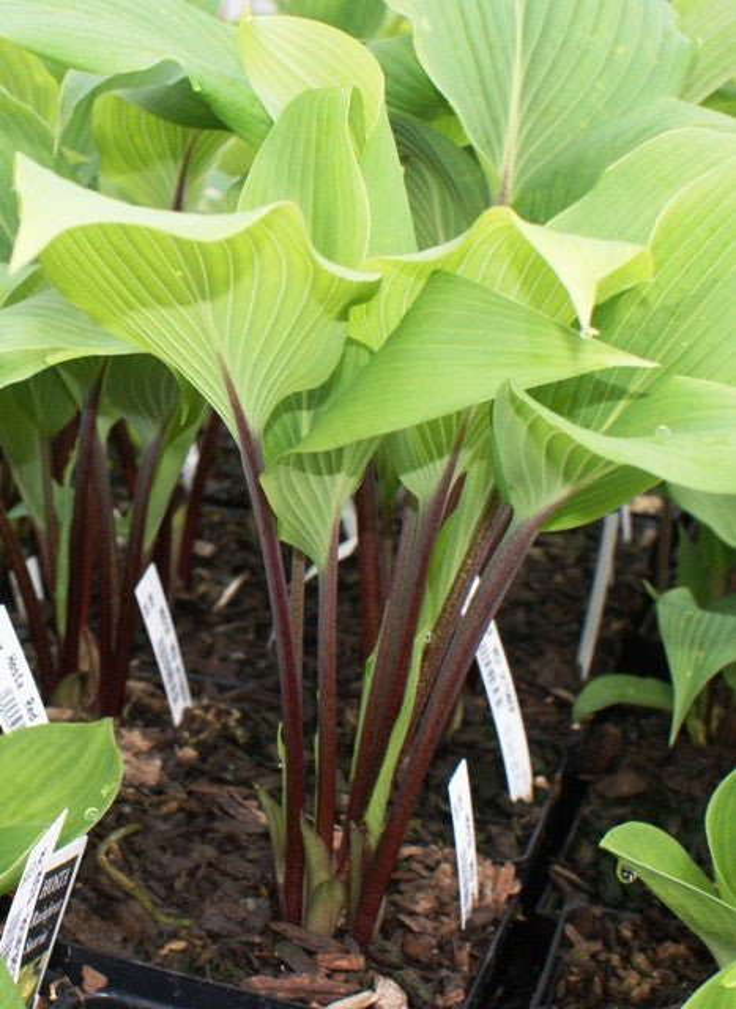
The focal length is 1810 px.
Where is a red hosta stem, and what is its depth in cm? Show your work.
Location: (282, 656)
Edges: (221, 363), (297, 921)
Size in pixels = √((297 - 221)² + (921 - 363)²) = 563 px
True size ≈ 19.5 cm
Depth = focal length · true size / size in pixels = 1810 · 19.5 / 563 = 62.7 cm
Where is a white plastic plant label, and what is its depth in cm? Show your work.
Location: (505, 710)
Edges: (475, 580), (525, 801)
Size in pixels = √((525 - 475)² + (801 - 580)²) = 227 px
True size ≈ 9.4 cm
Depth = focal length · true size / size in pixels = 1810 · 9.4 / 227 = 75.0 cm
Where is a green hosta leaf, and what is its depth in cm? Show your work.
Location: (196, 287)
Edges: (26, 215), (341, 350)
Size in pixels = √((341 - 26)² + (350 - 215)²) = 343 px
True size ≈ 9.8 cm
Depth = focal length · true size / size in pixels = 1810 · 9.8 / 343 = 51.7 cm
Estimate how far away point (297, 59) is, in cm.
59.4
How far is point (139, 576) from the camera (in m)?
0.802
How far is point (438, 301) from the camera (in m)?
0.518
